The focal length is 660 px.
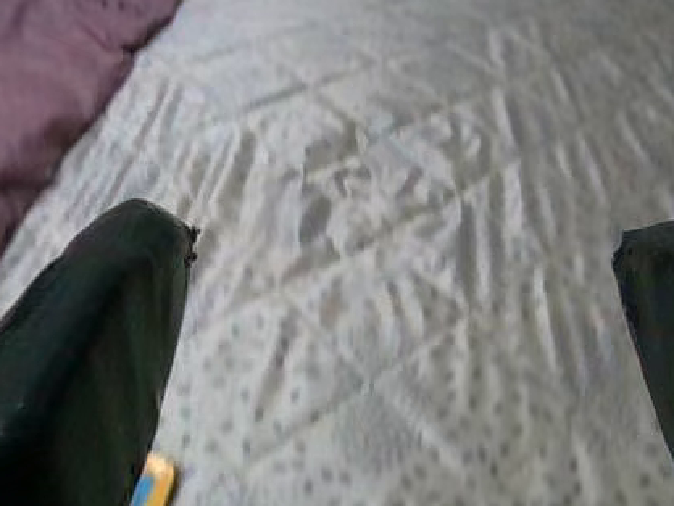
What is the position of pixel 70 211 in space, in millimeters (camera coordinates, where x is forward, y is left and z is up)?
(490, 197, 31)

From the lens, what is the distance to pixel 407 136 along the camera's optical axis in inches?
23.57

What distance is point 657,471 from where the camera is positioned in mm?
402

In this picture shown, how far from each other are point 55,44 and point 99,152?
141 mm

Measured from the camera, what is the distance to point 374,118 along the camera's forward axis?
612 millimetres

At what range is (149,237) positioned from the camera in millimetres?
86

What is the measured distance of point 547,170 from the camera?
591 millimetres

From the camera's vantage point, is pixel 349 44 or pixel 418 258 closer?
pixel 418 258

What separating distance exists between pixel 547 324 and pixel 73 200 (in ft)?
1.18

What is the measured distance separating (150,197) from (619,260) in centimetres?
44.8

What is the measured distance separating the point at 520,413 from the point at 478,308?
0.08 meters

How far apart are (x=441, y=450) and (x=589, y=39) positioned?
0.59 metres

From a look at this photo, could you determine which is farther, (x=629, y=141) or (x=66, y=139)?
(x=629, y=141)

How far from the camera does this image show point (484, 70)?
27.45 inches

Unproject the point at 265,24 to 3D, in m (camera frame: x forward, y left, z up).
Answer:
(0.702, 0.078, 0.248)

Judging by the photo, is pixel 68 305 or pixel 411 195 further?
pixel 411 195

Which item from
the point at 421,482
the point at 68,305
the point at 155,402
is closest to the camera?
the point at 68,305

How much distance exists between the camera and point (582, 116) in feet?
2.17

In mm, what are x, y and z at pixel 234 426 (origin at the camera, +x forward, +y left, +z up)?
(390, 59, -100)

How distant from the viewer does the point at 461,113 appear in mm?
637

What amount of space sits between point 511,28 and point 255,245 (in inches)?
18.72

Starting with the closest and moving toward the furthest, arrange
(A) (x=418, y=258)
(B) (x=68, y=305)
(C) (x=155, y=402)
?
1. (B) (x=68, y=305)
2. (C) (x=155, y=402)
3. (A) (x=418, y=258)

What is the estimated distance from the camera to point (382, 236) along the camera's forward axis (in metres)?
0.51
